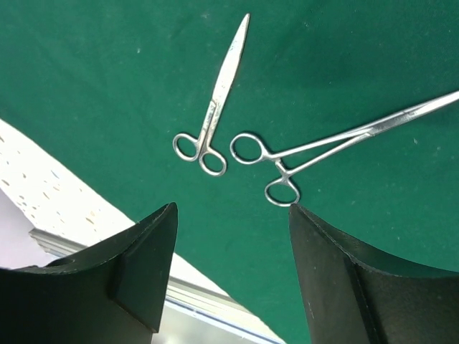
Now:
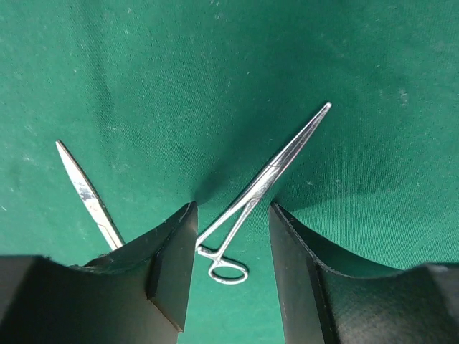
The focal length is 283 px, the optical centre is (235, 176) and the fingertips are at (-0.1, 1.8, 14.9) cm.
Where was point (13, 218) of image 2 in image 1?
[137, 63]
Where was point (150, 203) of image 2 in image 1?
[274, 102]
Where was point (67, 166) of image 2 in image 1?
[235, 40]
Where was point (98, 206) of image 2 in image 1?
[229, 84]
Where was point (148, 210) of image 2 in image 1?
[266, 108]
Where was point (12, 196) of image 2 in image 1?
[163, 42]
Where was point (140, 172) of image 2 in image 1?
[292, 70]
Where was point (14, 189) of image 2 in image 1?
[171, 37]
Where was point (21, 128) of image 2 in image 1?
out of view
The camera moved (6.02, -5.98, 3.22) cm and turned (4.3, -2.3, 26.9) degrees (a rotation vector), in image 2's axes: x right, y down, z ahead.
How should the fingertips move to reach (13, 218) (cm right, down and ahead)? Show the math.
Same point in image 1: (137, 63)
Lens distortion: small
Without the rotation = (137, 63) rotated by (-4.3, 2.3, -26.9) degrees = (117, 139)
Shift in x = 117 - 13 = 104 px
Pixels from centre = 117 - 235 = -118 px
Depth = (focal length × move right - pixels from centre × move ahead) / shift = (283 × 6.02 - (-118) × 3.22) / 104 = (1703.66 - (-379.96)) / 104 = 2083.62 / 104 = 20.0 cm
Right of the camera ≈ -15.9 cm
Down from the camera ≈ 3.0 cm
Offset = (right, down, depth) - fingertips = (-15.9, 3.0, 20.0) - (-0.1, 1.8, 14.9) = (-15.8, 1.2, 5.1) cm
Between the fingers? no
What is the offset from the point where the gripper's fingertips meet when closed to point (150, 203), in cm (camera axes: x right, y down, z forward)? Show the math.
Same point in image 1: (274, 102)
Lens distortion: small
Without the rotation = (274, 102) rotated by (-4.3, 2.3, -26.9) degrees = (252, 111)
Shift in x = 252 - 150 = 102 px
Pixels from centre = 252 - 235 = 17 px
Depth = (focal length × move right - pixels from centre × move ahead) / shift = (283 × 6.02 - 17 × 3.22) / 102 = (1703.66 - 54.74) / 102 = 1648.92 / 102 = 16.2 cm
Right of the camera = (x - centre x) × depth / focal length = (150 - 235) × 16.2 / 283 = -4.9 cm
Down from the camera = (y - centre y) × depth / focal length = (203 - 176) × 16.2 / 283 = 1.5 cm
Offset = (right, down, depth) - fingertips = (-4.9, 1.5, 16.2) - (-0.1, 1.8, 14.9) = (-4.8, -0.3, 1.3) cm
Between the fingers? maybe
